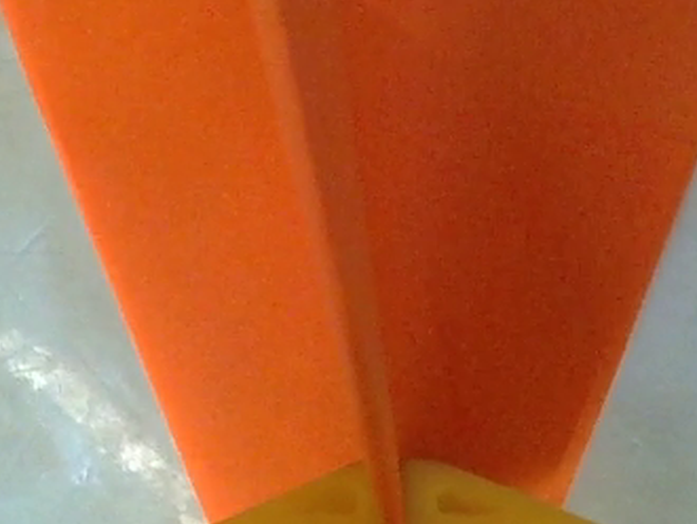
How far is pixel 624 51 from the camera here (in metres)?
0.088

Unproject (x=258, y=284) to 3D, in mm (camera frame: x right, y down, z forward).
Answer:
(-10, 2, 98)

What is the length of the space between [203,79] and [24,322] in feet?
0.126

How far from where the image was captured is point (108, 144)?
3.97 inches

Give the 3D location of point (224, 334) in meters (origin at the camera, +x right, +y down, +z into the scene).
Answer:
(-0.014, 0.008, 0.099)

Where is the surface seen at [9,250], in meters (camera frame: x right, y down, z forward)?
(-0.043, -0.002, 0.107)

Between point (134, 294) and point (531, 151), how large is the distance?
0.165ft

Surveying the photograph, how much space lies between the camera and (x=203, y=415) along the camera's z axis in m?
0.101

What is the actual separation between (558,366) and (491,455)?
0.041ft

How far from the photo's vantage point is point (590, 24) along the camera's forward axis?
3.46 inches

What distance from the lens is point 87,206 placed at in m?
0.103

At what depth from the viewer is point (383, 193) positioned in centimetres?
9.3

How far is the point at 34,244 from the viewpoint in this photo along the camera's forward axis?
0.348 feet

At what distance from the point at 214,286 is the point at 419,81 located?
34mm

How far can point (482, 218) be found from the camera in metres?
0.092

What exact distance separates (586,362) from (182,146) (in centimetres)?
5.2

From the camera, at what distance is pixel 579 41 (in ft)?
0.289
